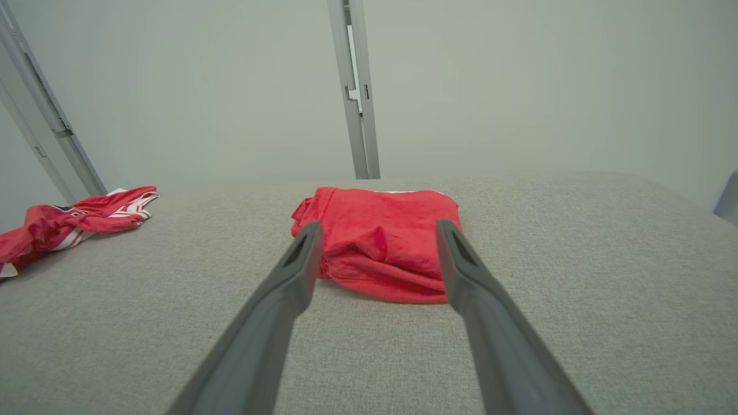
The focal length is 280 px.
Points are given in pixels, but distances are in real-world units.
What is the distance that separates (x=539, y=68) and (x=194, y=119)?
0.937 m

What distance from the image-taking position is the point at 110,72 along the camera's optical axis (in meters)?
0.818

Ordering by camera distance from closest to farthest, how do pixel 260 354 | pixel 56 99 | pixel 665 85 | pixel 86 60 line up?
pixel 260 354, pixel 665 85, pixel 86 60, pixel 56 99

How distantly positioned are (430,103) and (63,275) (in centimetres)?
74.9

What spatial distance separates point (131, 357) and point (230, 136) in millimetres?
734

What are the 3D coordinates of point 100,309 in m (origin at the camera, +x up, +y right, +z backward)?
(-0.111, -0.290, -0.296)

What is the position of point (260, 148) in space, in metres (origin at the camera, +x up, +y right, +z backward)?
(0.175, -0.327, -0.861)

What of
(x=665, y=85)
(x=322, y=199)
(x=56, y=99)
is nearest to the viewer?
(x=322, y=199)

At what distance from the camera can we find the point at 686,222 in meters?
0.314

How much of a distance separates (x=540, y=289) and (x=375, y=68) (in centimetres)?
62.1

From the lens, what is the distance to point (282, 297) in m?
0.077

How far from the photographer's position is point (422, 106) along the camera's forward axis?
28.31 inches

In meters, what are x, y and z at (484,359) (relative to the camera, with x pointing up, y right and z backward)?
(-0.036, 0.027, -0.066)

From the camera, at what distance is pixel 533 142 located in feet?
2.342

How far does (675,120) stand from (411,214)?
0.772 metres

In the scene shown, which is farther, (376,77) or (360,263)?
(376,77)

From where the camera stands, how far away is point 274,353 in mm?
67

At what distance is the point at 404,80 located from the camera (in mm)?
699

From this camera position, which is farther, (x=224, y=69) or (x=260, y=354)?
(x=224, y=69)

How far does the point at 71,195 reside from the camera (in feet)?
3.166

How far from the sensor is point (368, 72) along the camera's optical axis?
0.704 m

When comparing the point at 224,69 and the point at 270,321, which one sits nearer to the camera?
the point at 270,321

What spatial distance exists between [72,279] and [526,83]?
891mm
